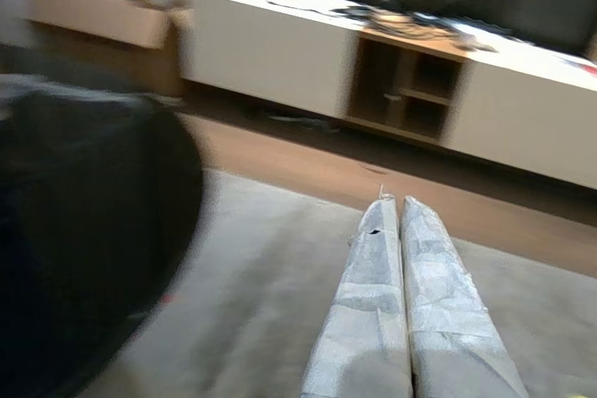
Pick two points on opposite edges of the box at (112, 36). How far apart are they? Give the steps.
True size ≈ 53.1 cm
Endpoints: (29, 11), (178, 57)
Apparent size = √((178 - 29)² + (57 - 11)²) = 156 px
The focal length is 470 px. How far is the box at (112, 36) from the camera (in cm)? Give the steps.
Distance from the camera = focal length × true size / apparent size = 470 × 53.1 / 156 = 160.0 cm
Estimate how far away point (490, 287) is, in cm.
119.5
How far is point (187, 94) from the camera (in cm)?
183.1
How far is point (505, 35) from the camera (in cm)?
168.1
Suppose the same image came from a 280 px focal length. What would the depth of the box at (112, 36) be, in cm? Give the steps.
Distance from the camera = focal length × true size / apparent size = 280 × 53.1 / 156 = 95.3 cm
